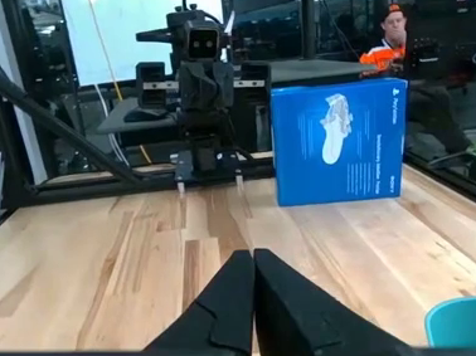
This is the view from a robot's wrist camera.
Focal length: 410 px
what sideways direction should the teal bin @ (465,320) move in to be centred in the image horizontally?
left
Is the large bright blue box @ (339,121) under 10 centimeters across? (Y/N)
N
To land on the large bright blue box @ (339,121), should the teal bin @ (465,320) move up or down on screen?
up
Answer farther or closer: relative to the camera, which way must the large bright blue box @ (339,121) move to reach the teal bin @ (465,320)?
closer
